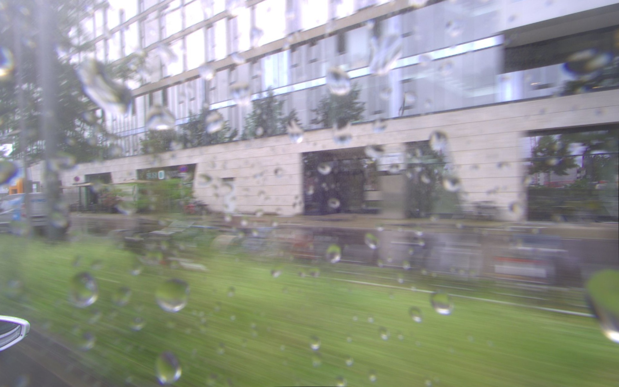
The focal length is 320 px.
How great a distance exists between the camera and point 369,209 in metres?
23.2

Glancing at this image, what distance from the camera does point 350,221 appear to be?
15.7 metres

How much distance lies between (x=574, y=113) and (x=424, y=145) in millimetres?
5646

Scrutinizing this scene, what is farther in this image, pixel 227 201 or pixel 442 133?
pixel 227 201

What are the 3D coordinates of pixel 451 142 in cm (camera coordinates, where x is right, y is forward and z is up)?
(649, 1449, 250)

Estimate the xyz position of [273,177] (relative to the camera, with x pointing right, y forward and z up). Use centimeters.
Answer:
(-229, 2006, 134)

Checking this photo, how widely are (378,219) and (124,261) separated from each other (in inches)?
510

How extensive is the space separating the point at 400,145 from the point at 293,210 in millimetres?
7355

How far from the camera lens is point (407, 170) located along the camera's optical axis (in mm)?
16149

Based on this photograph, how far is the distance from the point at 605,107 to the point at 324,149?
12.0 m

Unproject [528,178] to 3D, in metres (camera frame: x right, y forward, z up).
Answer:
(9.27, 13.42, 0.86)

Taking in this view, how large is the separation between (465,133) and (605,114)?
469 cm

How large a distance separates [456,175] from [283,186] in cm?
987

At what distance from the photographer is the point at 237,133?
2214 centimetres

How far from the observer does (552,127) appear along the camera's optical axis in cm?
1252

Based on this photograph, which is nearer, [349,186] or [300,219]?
[300,219]

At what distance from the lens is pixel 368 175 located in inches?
916

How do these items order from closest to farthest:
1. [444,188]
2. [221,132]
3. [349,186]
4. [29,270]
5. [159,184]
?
[159,184], [29,270], [444,188], [349,186], [221,132]

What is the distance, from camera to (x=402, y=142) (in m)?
15.7

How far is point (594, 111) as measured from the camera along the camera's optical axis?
1183 cm

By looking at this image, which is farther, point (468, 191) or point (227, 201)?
point (227, 201)

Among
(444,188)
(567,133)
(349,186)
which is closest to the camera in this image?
(567,133)

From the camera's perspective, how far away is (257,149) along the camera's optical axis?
2075cm
